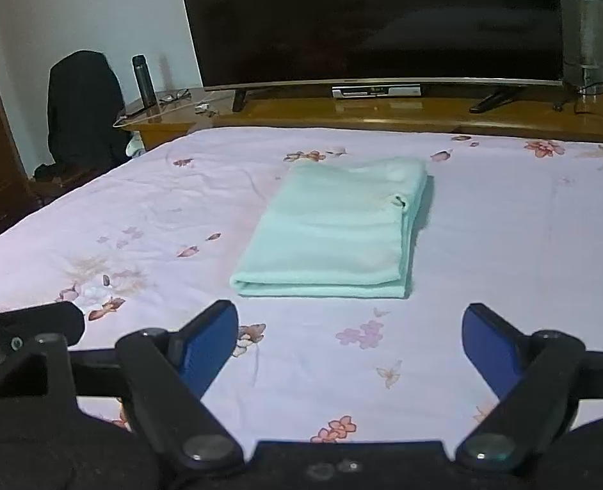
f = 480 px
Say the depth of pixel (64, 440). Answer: 5.7 cm
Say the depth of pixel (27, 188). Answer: 324.0 cm
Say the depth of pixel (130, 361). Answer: 8.7 cm
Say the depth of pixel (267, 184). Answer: 76.1 cm
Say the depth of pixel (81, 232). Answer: 73.3 cm
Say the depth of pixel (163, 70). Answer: 208.7 cm
